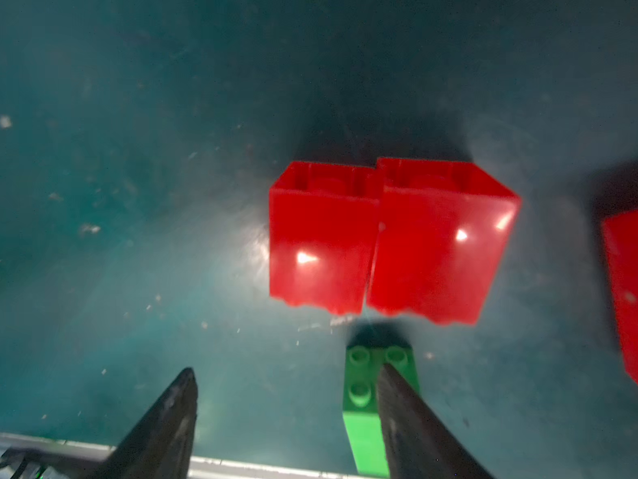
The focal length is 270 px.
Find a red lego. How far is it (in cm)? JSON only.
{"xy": [324, 199], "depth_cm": 7.7}
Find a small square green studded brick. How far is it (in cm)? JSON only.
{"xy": [367, 360], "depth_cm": 12.5}
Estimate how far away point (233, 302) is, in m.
0.145
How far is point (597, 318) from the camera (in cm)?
10.2
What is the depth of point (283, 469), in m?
0.199
